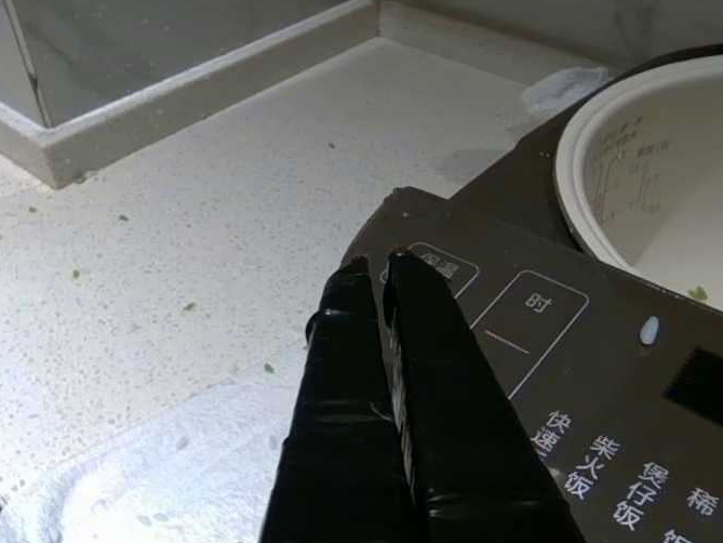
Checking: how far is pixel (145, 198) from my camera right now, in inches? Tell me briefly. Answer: In this image, the depth of pixel (145, 198) is roughly 21.7in.
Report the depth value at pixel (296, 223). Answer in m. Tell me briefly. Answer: Measured from the camera, pixel (296, 223) is 0.525m away.
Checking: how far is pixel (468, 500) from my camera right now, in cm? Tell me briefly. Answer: Looking through the camera, pixel (468, 500) is about 7.7cm away.
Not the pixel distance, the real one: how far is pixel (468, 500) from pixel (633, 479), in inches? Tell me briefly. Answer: The straight-line distance between pixel (468, 500) and pixel (633, 479) is 3.0in.
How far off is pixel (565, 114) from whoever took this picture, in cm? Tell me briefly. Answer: Pixel (565, 114) is at a depth of 32.3cm.
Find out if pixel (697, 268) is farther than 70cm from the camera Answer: No
